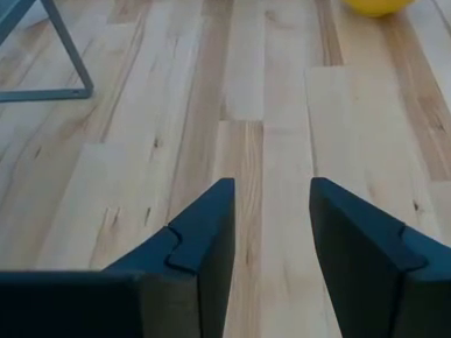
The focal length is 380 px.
- Which way should I jog the tool to line it up with the grey rack leg, left or right? Answer in JSON.
- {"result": "left"}
- How far away along the pointing direction is the grey rack leg from the gripper fingertips? Answer in centimetres. Answer in JSON.
- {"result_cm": 31.3}
